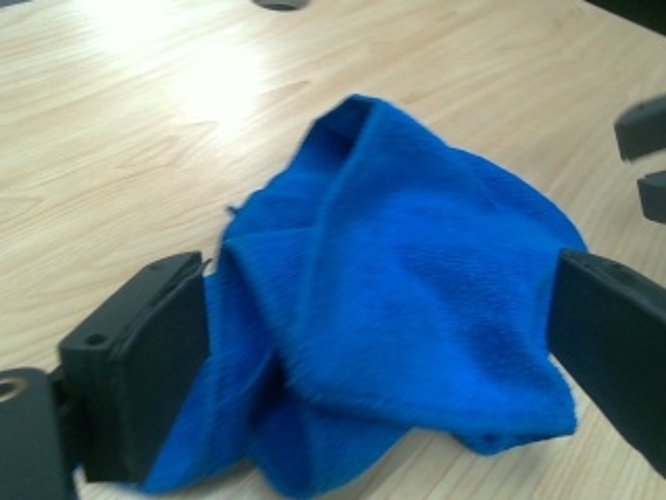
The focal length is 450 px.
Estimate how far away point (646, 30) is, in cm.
40.1
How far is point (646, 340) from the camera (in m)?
0.072
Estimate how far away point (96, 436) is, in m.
0.068
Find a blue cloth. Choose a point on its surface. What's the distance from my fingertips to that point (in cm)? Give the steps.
Where the fingertips would meet: pixel (372, 275), depth ≈ 11.2 cm
Blue cloth: pixel (377, 286), depth ≈ 14.5 cm
Forward = object depth - fingertip depth = 14.5 - 11.2 = 3.3 cm
Right of the fingertips ≈ 0.5 cm
Down from the fingertips ≈ 0.5 cm
Straight-line distance = sqrt(forward^2 + right^2 + down^2) = sqrt(3.3^2 + 0.5^2 + 0.5^2) = 3.4 cm
